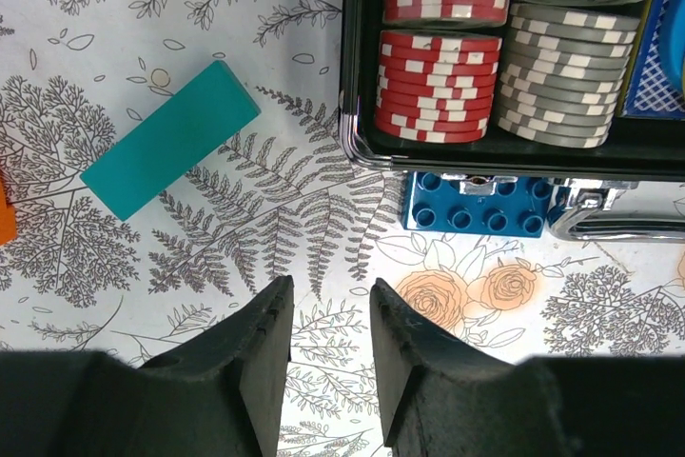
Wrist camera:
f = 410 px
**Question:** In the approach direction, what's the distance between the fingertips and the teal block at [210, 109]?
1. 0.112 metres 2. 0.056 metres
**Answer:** 2

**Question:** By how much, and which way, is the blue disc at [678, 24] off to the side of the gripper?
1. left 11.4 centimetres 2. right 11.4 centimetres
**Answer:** 2

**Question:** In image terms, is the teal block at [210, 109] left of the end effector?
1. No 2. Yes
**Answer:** 2

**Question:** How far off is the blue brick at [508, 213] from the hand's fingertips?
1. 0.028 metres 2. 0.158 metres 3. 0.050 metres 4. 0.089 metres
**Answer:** 4

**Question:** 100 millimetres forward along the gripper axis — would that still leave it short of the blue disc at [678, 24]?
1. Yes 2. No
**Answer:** 2

